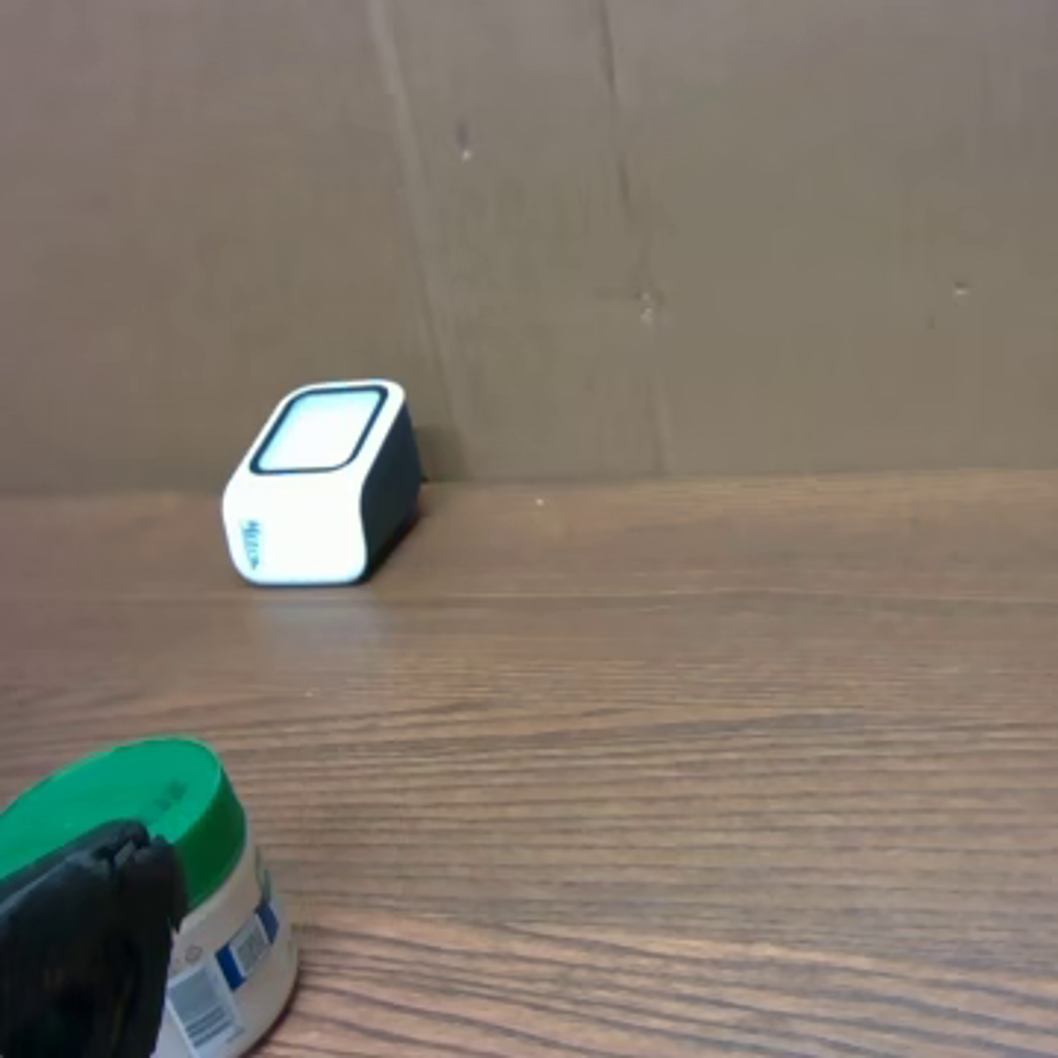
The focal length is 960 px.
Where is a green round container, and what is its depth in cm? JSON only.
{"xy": [157, 780], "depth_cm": 27.7}
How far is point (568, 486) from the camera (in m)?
0.664
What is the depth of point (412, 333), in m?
0.654
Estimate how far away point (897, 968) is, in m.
0.290
